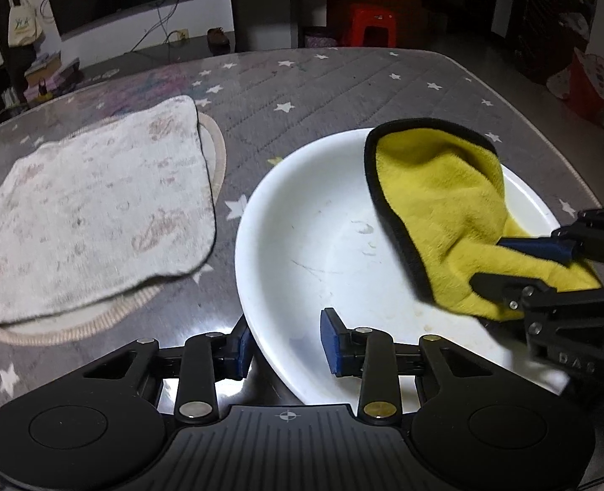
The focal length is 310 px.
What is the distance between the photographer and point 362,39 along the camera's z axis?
164.5cm

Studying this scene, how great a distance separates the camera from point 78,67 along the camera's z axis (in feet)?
5.32

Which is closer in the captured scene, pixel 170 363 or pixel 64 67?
pixel 170 363

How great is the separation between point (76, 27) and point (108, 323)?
2.45 m

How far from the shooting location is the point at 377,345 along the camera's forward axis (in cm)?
9.3

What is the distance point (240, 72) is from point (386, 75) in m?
0.21

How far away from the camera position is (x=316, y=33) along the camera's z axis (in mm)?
1661

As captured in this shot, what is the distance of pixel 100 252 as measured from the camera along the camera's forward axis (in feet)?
0.68

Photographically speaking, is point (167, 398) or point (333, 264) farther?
point (333, 264)

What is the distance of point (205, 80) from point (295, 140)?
0.697ft

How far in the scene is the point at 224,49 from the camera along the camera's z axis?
151.1cm

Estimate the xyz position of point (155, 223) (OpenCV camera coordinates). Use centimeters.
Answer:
(-11.3, -1.7, 22.5)

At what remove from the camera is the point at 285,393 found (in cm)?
15.2

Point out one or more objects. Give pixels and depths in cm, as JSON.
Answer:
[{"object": "red stool", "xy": [374, 23], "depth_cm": 155.6}, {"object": "wide white bowl", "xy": [315, 237], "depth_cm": 20.4}, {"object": "round woven mat", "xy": [214, 157], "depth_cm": 27.3}, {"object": "pale patterned towel", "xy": [88, 220], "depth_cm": 22.9}]

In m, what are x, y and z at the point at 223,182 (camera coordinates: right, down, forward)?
(-0.065, -0.052, 0.251)

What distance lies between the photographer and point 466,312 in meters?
0.17

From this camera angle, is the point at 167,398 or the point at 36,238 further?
the point at 36,238

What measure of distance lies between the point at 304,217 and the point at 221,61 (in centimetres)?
39.0
